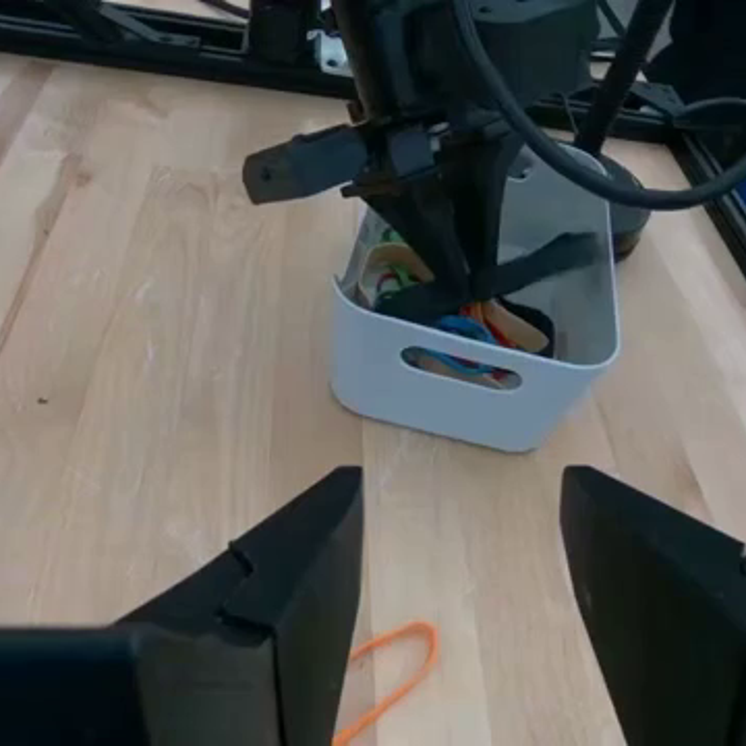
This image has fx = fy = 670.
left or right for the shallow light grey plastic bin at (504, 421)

Right.

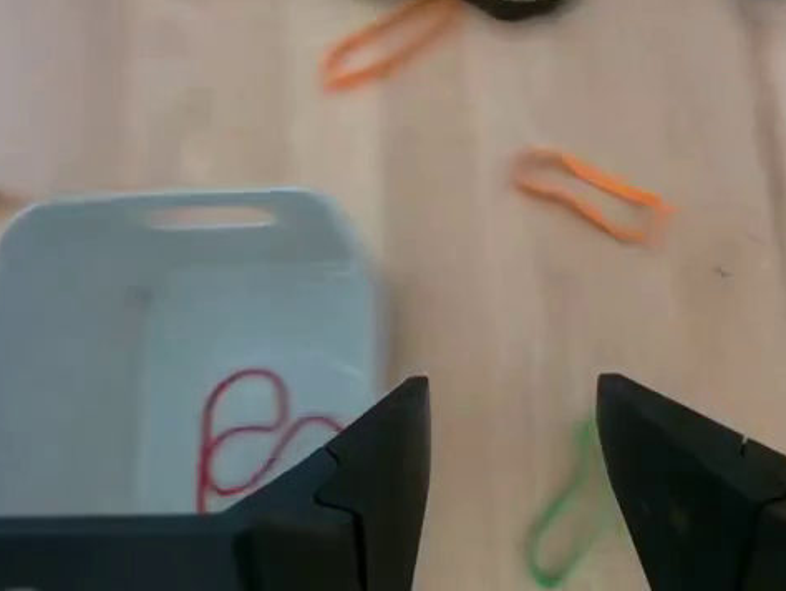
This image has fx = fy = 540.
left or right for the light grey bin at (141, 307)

Left.

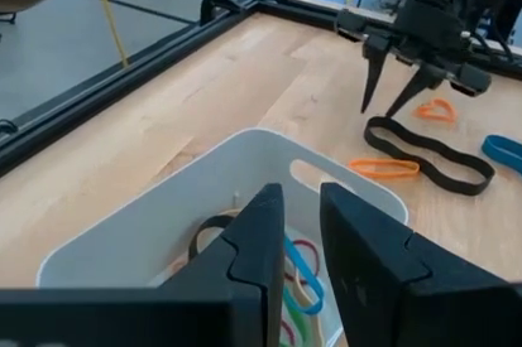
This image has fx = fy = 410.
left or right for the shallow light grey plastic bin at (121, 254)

Left.

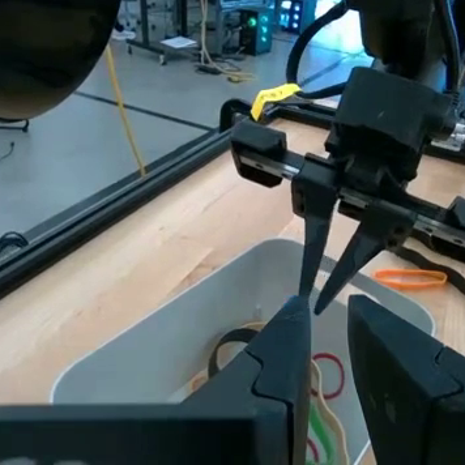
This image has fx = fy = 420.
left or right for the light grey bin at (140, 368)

Left.

